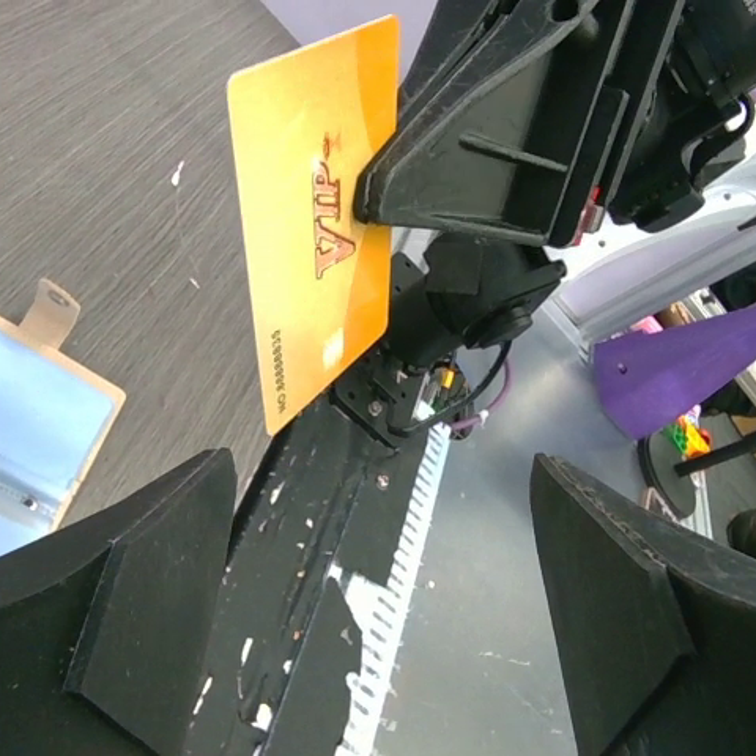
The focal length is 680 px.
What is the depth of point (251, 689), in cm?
34.7
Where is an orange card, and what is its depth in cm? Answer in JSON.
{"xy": [311, 98], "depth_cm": 12.9}
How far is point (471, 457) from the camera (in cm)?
57.4
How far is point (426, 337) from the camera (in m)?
0.510
